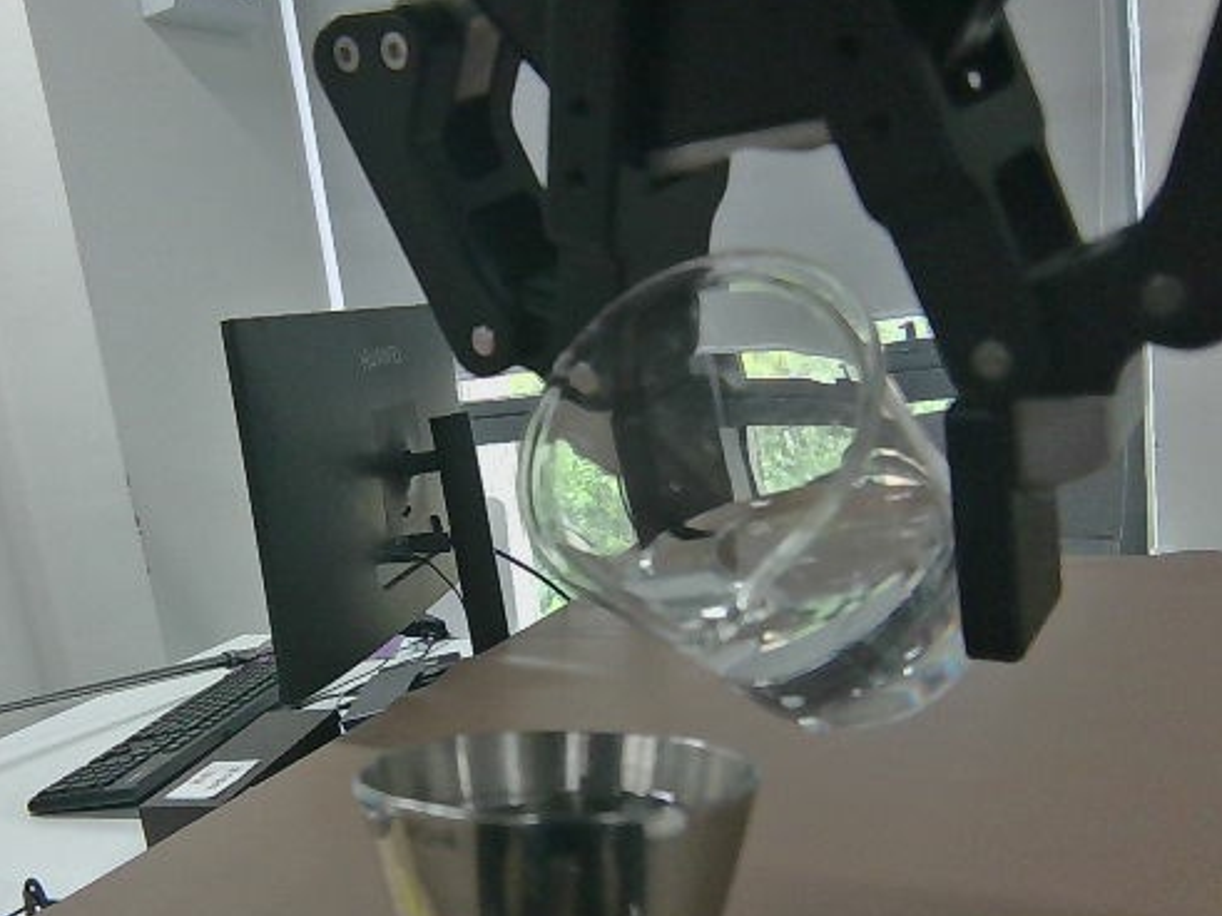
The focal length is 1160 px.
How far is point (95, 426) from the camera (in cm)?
239.7
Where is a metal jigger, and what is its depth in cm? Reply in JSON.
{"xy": [561, 864], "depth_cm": 10.8}
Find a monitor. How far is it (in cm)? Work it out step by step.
Pixel: (367, 516)
Endpoints: (337, 312), (390, 639)
Size in the image = √((390 - 337)² + (639 - 312)²) = 331 px
Actual size ≈ 31.4 cm
Depth = focal length · actual size / size in the image = 1160 · 31.4 / 331 = 110.0 cm
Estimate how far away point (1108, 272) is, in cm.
13.0
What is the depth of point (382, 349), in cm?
116.8
